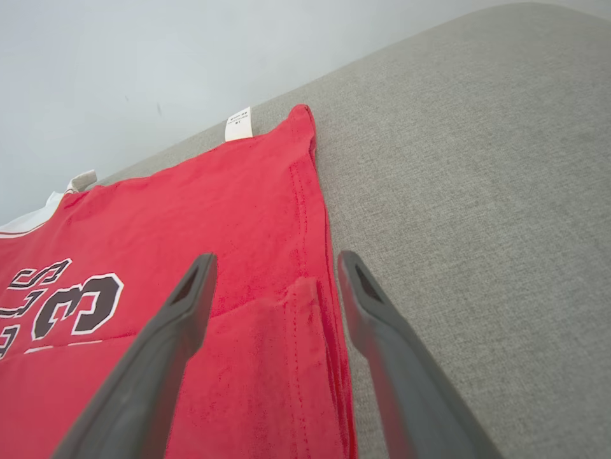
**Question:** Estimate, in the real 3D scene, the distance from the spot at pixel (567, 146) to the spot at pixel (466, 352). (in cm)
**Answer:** That's roughly 13.2 centimetres.

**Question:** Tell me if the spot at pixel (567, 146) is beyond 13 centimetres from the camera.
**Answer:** yes

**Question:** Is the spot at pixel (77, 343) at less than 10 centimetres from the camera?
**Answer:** no

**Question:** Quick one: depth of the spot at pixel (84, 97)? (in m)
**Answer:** The depth is 0.464 metres.

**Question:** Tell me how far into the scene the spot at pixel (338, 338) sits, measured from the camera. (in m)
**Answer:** 0.141 metres from the camera.

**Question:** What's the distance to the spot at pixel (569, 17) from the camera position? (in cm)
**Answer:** About 28.1 centimetres.

